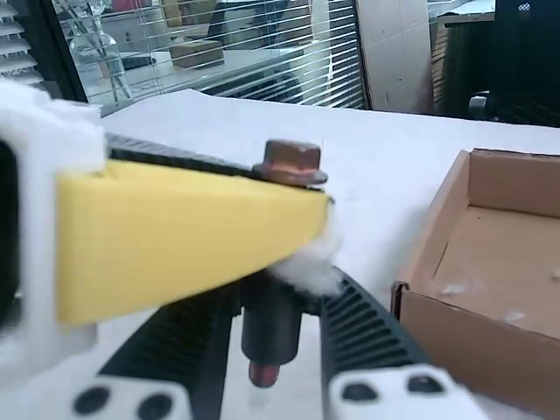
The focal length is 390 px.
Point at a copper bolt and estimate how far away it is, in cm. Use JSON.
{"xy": [290, 164], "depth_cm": 11.2}
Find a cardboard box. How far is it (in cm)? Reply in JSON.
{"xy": [477, 286], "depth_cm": 20.9}
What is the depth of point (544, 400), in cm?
14.6
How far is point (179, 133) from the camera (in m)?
0.476
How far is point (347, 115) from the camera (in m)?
0.473
